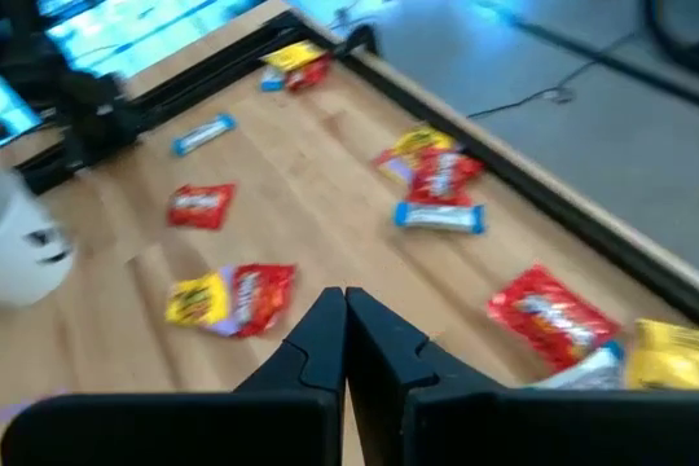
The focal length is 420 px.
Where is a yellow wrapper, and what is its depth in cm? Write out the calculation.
Location: (302, 52)
Edges: (273, 65), (317, 46)
Size in pixels = sqrt((317 - 273)**2 + (65 - 46)**2) = 48 px
Physical size ~ 7.7 cm
Depth = focal length * physical size / size in pixels = 420 * 7.7 / 48 = 67.4 cm
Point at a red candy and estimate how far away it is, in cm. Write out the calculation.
Location: (262, 282)
Edges: (233, 300), (289, 300)
Size in pixels = 289 - 233 = 56 px
Physical size ~ 6.0 cm
Depth = focal length * physical size / size in pixels = 420 * 6.0 / 56 = 45.0 cm
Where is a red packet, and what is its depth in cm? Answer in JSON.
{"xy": [563, 325], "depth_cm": 35.5}
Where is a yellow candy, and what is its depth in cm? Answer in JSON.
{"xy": [198, 302], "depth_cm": 45.1}
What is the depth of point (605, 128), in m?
1.503
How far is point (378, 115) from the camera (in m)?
0.563
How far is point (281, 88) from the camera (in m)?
0.647
